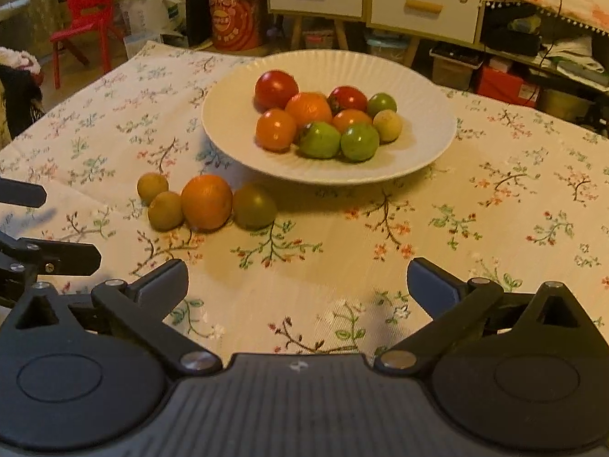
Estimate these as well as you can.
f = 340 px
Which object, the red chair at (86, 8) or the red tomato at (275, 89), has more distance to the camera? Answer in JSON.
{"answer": "red chair"}
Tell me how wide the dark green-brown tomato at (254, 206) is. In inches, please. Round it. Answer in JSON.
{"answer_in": 1}
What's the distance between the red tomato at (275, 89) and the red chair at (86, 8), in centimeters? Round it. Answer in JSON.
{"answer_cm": 162}
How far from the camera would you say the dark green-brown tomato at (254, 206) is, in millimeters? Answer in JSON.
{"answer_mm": 213}
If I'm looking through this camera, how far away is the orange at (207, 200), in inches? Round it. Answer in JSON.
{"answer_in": 8}
